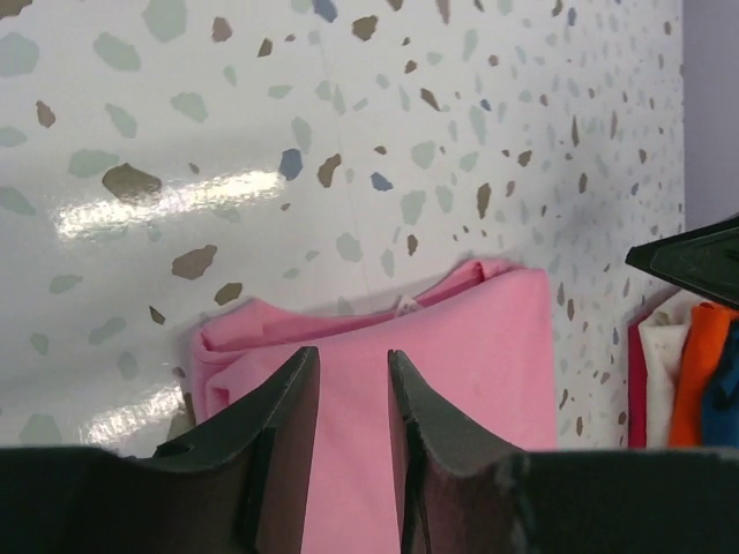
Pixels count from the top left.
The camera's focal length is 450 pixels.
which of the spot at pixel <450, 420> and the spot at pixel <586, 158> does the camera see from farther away spot at pixel <586, 158>
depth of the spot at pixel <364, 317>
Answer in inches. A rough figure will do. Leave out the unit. 10
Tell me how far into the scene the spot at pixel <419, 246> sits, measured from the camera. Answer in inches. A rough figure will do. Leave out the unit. 11
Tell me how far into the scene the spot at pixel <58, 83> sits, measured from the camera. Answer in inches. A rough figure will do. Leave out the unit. 6
